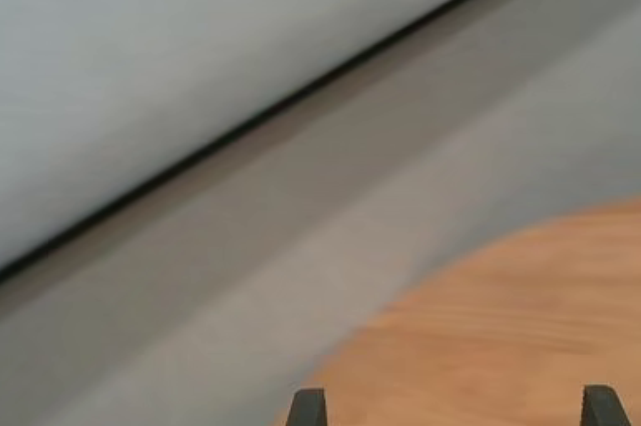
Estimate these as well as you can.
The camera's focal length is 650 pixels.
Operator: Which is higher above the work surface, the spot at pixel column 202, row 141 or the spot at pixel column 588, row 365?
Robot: the spot at pixel column 202, row 141
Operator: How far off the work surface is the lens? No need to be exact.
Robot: 0.33 metres
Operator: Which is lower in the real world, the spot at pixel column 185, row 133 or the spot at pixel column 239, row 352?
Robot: the spot at pixel column 239, row 352
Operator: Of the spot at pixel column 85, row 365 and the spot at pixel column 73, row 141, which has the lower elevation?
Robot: the spot at pixel column 85, row 365
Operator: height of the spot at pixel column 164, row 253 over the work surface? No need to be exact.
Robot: 0.18 metres
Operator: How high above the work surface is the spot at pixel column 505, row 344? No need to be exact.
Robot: 0.00 metres
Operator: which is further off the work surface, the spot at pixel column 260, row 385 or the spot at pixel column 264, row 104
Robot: the spot at pixel column 264, row 104
